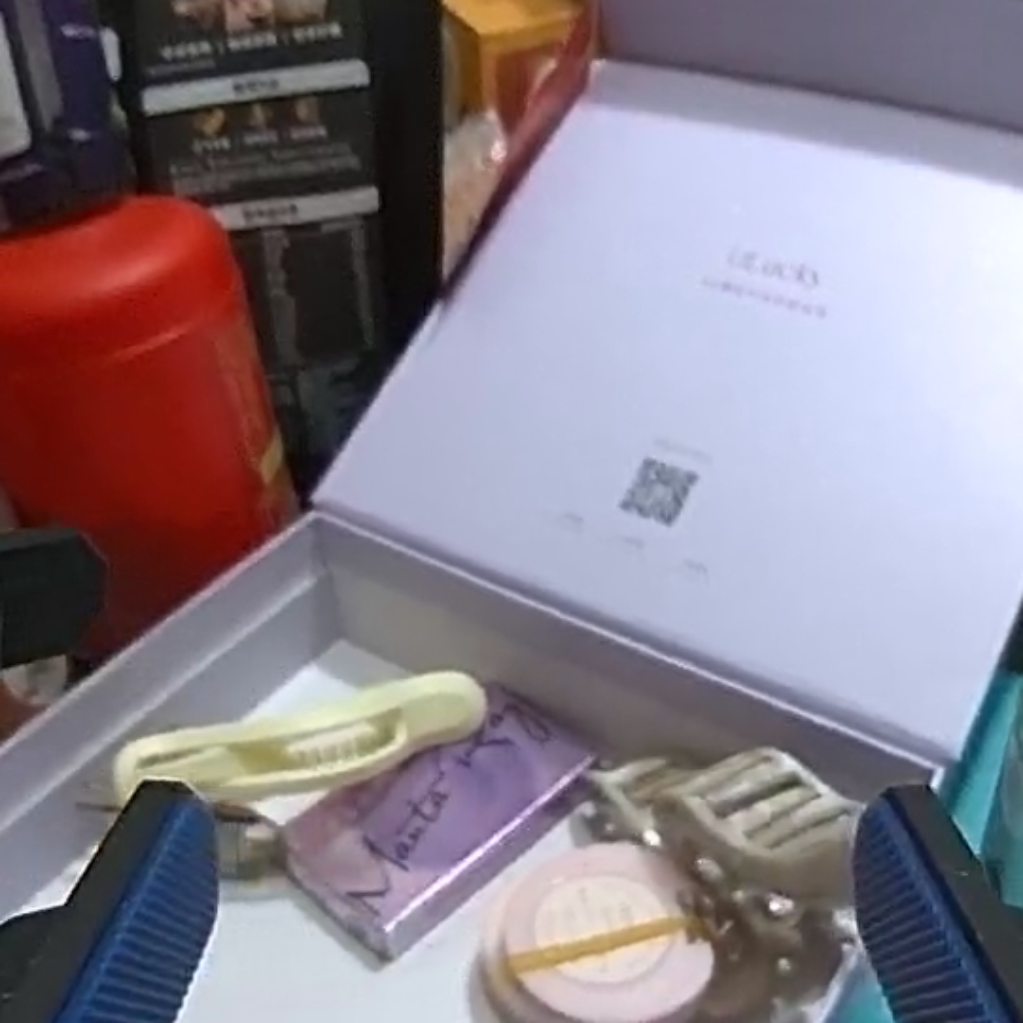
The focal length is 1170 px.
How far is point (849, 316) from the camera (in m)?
0.355
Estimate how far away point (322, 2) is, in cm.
39.4
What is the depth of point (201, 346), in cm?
35.4
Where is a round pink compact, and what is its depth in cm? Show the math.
Position in the image: (596, 950)
Endpoints: (486, 943), (708, 943)
Size in pixels = 708 - 486 = 222 px
Physical size: about 5.4 cm
Depth = focal length * physical size / size in pixels = 1170 * 5.4 / 222 = 28.5 cm
